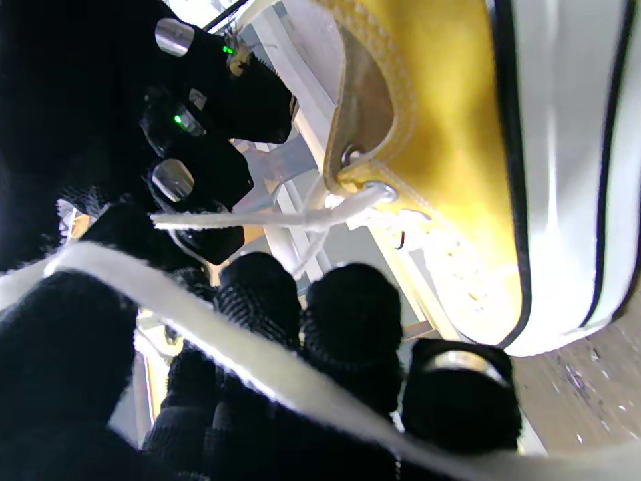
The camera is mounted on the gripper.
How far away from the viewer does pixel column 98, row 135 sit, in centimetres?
12.0 centimetres
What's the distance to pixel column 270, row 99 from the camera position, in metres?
0.136 metres
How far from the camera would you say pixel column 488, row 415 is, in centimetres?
6.7 centimetres
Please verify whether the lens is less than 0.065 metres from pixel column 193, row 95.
No
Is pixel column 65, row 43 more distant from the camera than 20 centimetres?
No
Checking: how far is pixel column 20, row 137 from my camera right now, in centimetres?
11.0 centimetres
